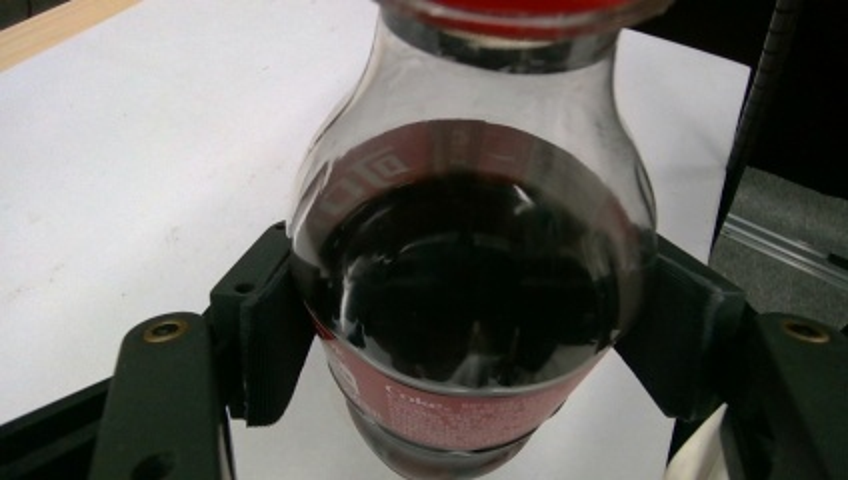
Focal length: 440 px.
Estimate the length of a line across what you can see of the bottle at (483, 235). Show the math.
Physical size ≈ 6.8 cm
Endpoints: (290, 225), (654, 245)
Size in the image = √((654 − 290)² + (245 − 225)²) = 365 px
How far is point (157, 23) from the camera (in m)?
0.372
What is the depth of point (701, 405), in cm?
7.9
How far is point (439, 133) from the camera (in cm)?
6.4
